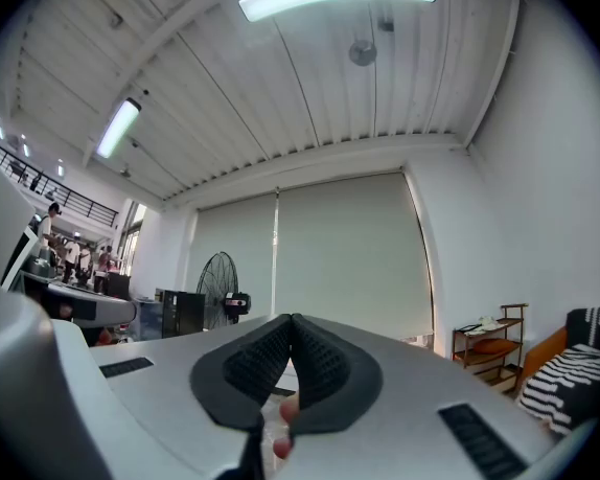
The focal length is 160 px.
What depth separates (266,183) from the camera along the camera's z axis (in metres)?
2.479

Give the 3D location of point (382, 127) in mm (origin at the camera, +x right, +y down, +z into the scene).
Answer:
(1156, -1534, 1769)

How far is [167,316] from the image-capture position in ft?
5.393

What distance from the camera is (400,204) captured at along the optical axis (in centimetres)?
190.3

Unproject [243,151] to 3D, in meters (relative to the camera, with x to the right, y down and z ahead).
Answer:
(-0.874, -1.386, 2.158)

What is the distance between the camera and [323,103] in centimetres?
150.3

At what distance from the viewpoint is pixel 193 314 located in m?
1.792

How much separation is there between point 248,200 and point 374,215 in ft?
6.772

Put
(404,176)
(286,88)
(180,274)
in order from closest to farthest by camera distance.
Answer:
(286,88), (404,176), (180,274)

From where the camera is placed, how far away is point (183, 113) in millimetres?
1384

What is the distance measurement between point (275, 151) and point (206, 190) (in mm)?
1563

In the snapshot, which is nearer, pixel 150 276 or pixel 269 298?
pixel 269 298

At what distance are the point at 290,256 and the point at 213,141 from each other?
2050 mm

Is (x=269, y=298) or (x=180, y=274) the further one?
(x=180, y=274)

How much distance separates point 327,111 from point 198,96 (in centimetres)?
159.4

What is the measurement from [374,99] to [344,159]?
87.6 centimetres

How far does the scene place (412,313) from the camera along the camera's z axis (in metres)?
1.514

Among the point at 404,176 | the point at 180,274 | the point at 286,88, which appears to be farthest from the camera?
the point at 180,274

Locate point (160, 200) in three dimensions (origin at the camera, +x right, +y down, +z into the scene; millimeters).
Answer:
(-3622, -1016, 3173)

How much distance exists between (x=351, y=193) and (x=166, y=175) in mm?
3500

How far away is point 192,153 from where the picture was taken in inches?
80.96

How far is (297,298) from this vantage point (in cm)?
193.3

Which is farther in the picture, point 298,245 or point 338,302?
point 298,245
